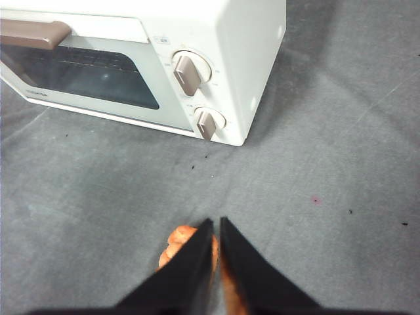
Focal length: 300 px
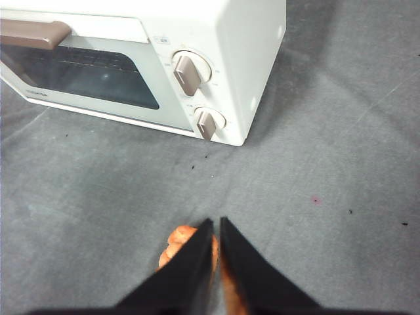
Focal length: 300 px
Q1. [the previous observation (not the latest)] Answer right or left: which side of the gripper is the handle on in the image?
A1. left

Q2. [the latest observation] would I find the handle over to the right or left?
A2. left

